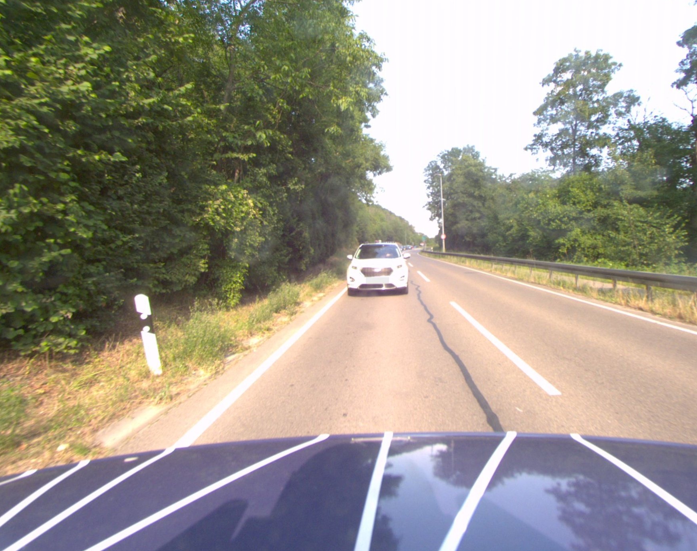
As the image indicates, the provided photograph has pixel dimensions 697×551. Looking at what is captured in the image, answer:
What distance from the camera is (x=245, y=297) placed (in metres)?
11.4

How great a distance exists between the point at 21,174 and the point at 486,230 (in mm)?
39914

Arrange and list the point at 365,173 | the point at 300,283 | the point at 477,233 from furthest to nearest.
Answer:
the point at 477,233
the point at 365,173
the point at 300,283

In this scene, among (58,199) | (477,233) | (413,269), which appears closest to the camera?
(58,199)

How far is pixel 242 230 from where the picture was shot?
29.9 ft

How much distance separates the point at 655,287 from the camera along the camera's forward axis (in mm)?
7436

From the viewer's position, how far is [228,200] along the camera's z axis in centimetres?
828

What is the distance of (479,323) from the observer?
289 inches

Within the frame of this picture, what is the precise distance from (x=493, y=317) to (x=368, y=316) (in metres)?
2.89

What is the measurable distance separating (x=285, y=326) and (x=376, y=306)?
2.76 metres

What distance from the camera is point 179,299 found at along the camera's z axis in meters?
8.19

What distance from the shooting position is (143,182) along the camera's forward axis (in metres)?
6.00

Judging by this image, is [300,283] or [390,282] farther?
[300,283]

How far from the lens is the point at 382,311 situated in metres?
9.39

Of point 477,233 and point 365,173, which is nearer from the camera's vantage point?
point 365,173

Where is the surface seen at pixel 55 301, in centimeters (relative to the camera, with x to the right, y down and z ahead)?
(-350, 30, 489)

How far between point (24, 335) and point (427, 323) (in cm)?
610

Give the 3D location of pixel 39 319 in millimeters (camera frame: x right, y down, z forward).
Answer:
(-3667, 504, 4898)

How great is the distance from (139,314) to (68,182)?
2903 mm

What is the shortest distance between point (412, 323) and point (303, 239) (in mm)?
7012

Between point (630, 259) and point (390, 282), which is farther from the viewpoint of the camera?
point (630, 259)

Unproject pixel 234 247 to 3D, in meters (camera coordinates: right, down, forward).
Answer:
(-2.57, -0.68, 8.76)

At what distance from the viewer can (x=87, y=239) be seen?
5.29m
